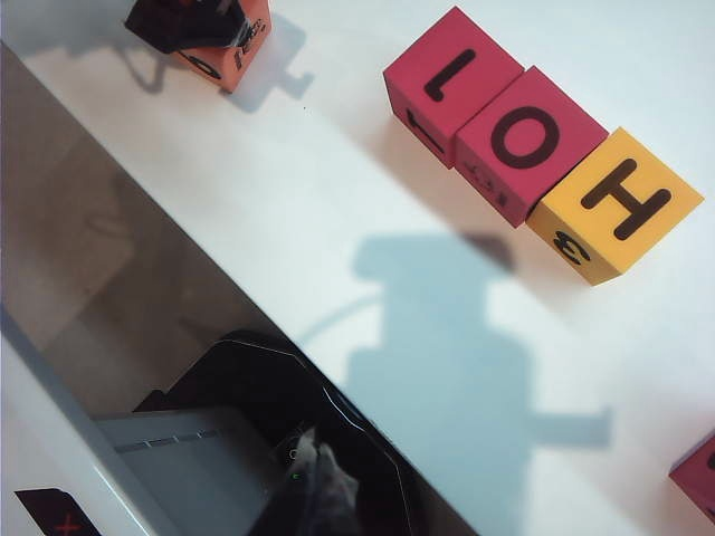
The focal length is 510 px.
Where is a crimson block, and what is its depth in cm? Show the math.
Location: (520, 145)
Edge pixels: (478, 189), (569, 97)
Size in the image = √((569 − 478)² + (189 − 97)²) = 129 px
Actual size ≈ 6.5 cm
Depth = focal length × actual size / size in the image = 510 × 6.5 / 129 = 25.7 cm
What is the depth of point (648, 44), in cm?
29.1
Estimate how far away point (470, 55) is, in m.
0.25
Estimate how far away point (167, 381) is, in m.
1.10
